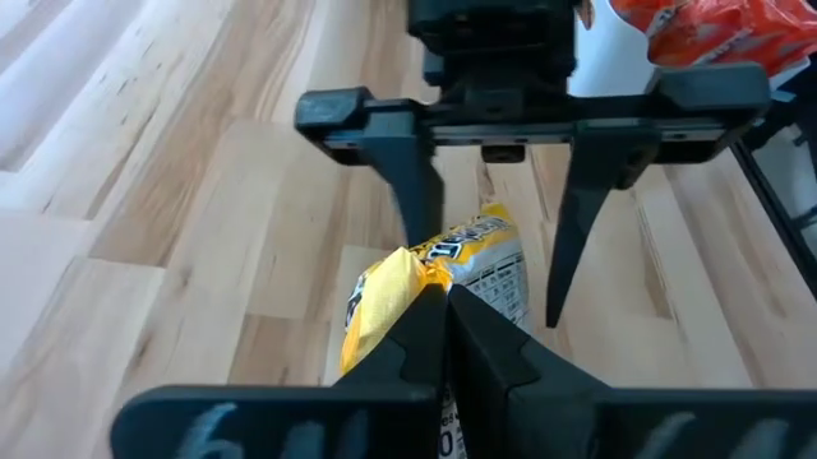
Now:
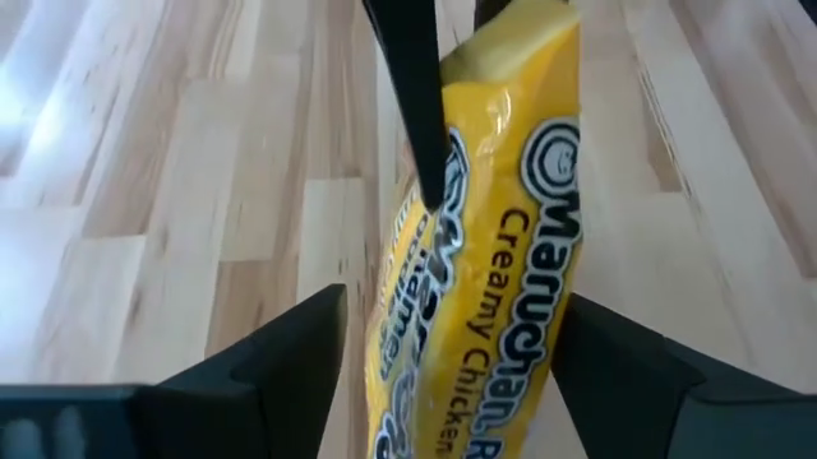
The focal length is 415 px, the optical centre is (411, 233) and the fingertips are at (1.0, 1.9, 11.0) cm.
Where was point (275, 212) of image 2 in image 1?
[309, 270]
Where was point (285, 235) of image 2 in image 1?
[318, 296]
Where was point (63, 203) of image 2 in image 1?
[73, 214]
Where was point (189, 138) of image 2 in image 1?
[226, 175]
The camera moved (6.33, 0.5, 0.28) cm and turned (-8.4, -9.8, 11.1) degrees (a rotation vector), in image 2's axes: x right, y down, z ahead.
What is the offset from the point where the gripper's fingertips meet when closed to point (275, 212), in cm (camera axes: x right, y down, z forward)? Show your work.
Same point in image 1: (309, 270)
Lens distortion: small
Without the rotation = (309, 270) rotated by (8.4, 9.8, -11.1) degrees = (385, 221)
Parallax in x = 385 − 275 = 110 px
Pixels from centre = 385 − 411 = -26 px
Depth = (focal length × move right − pixels from centre × move ahead) ÷ parallax = (415 × 6.33 − (-26) × 0.28) ÷ 110 = (2626.95 − (-7.28)) ÷ 110 = 2634.23 ÷ 110 = 23.9 cm
Right of the camera = (x − centre x) × depth ÷ focal length = (275 − 411) × 23.9 ÷ 415 = -7.8 cm
Down from the camera = (y − centre y) × depth ÷ focal length = (212 − 233) × 23.9 ÷ 415 = -1.2 cm
From the fingertips = (right, down, depth) − fingertips = (-7.8, -1.2, 23.9) − (1.0, 1.9, 11.0) = (-8.8, -3.1, 12.9) cm
Between the fingers? no
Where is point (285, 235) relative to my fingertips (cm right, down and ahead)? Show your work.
Same point in image 1: (318, 296)
Lens distortion: small
Without the rotation = (318, 296) rotated by (8.4, 9.8, -11.1) degrees = (398, 244)
Parallax in x = 398 − 285 = 113 px
Pixels from centre = 398 − 411 = -13 px
Depth = (focal length × move right − pixels from centre × move ahead) ÷ parallax = (415 × 6.33 − (-13) × 0.28) ÷ 113 = (2626.95 − (-3.64)) ÷ 113 = 2630.59 ÷ 113 = 23.3 cm
Right of the camera = (x − centre x) × depth ÷ focal length = (285 − 411) × 23.3 ÷ 415 = -7.1 cm
Down from the camera = (y − centre y) × depth ÷ focal length = (235 − 233) × 23.3 ÷ 415 = 0.1 cm
From the fingertips = (right, down, depth) − fingertips = (-7.1, 0.1, 23.3) − (1.0, 1.9, 11.0) = (-8.1, -1.8, 12.3) cm
Between the fingers? no
